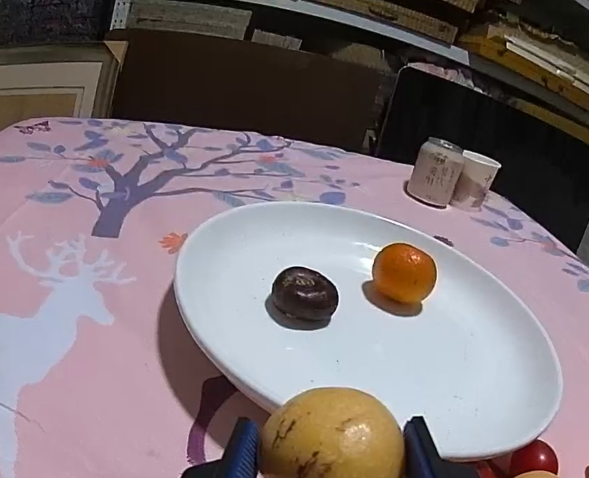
From the camera, how far is the surface at <114, 367> in centimeters?
Answer: 20.4 cm
From the camera, how far is the surface at <179, 184> in centimeters?
Answer: 44.0 cm
From the camera, how far is the surface at <108, 334> in centimeters?
Answer: 22.6 cm
From the camera, how far is the surface at <93, 313> in centimeters?
Answer: 23.7 cm
From the camera, how far is the surface at <255, 117> in centimeters?
Answer: 136.0 cm
From the camera, how far is the surface at <526, 122> in centimeters?
Answer: 137.3 cm
camera to the surface at <133, 428> distance pls
Measure in centimeters.
Answer: 17.4 cm
